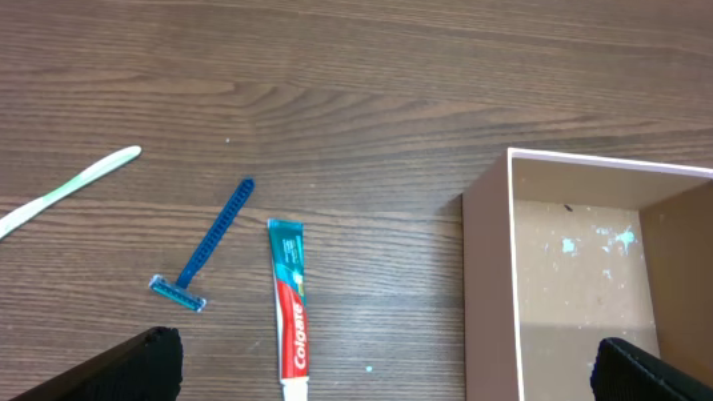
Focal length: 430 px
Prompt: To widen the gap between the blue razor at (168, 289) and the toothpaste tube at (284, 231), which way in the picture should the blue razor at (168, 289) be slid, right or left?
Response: Left

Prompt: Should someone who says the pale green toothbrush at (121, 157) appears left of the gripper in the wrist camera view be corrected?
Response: No

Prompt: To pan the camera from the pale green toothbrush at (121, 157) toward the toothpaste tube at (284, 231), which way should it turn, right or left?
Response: Right

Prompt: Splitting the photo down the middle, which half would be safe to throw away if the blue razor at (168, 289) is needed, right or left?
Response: Right

